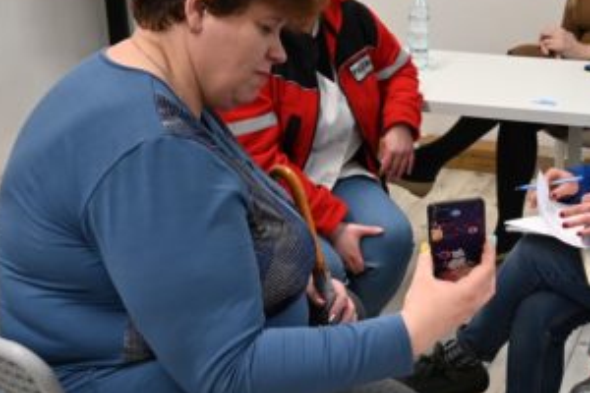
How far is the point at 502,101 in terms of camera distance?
89.3 inches

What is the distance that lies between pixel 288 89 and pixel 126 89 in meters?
0.99

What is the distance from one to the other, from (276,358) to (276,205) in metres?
0.24

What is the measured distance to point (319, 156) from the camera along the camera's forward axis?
7.10 ft

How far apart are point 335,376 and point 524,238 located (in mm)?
776

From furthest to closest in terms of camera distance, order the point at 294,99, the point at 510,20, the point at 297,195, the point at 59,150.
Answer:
the point at 510,20
the point at 294,99
the point at 297,195
the point at 59,150

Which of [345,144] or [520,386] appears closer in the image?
[520,386]

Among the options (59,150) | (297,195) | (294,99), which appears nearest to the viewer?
(59,150)

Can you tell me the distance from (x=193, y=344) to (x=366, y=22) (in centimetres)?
137

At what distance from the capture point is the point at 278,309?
1202 millimetres

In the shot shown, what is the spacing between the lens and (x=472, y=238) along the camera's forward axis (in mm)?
1246

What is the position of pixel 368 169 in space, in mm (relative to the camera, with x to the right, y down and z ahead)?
(192, -69, 2269)

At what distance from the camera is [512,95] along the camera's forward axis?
2.32 metres

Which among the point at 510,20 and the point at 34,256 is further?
the point at 510,20

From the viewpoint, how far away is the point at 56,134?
1059 millimetres

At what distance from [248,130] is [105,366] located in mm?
880

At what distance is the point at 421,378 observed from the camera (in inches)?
83.9

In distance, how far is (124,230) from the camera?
0.99 meters

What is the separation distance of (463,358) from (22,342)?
48.7 inches

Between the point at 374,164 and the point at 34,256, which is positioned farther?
the point at 374,164

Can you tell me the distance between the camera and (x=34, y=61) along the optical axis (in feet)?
13.2

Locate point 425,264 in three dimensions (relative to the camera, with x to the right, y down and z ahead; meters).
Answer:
(0.18, 0.10, 1.22)

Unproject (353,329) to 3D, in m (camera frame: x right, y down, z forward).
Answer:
(0.07, 0.16, 1.09)
